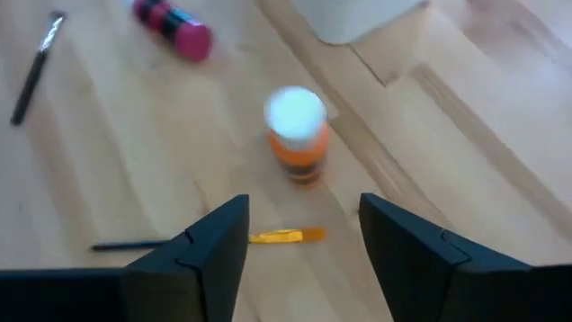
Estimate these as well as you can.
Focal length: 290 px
Operator: what is distance of the orange bottle at pixel column 299, row 134 to the camera
Use centimetres.
Robot: around 13.9 centimeters
Operator: what is distance of the point at column 453, row 195 to the camera
Use centimetres.
Robot: around 21.5 centimeters
Operator: what is distance of the point at column 21, row 164 to the camera
Use centimetres.
Robot: around 26.4 centimeters
Operator: what is distance of the point at column 461, row 242 to the camera
Use centimetres.
Robot: around 7.0 centimeters
